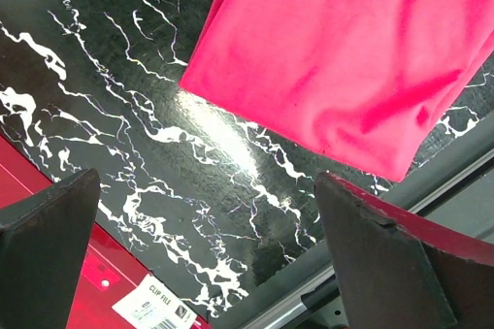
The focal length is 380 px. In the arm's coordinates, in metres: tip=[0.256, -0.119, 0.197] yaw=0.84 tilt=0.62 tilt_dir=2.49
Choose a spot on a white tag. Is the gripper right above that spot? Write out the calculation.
White tag: pixel (157, 313)
Spot straight below the gripper: (220, 102)
Offset right in the image ≈ -0.059 m
Offset up in the image ≈ -0.220 m
Image right, in the arm's axes = (cos(yaw), sin(yaw)) = (cos(0.84), sin(0.84)) = (0.667, 0.745)
Image up, in the arm's axes = (-sin(yaw), cos(yaw)) = (-0.745, 0.667)
Move = offset right · image right + offset up · image up = -0.059 · (0.667, 0.745) + (-0.220) · (-0.745, 0.667) = (0.125, -0.191) m
Target = tip + move = (0.256, -0.119) + (0.125, -0.191) = (0.381, -0.310) m
Length of the move = √(0.125² + (-0.191)²) = 0.228 m
Lined up (within 0.02 m)? 0.228 ≥ 0.02, so no
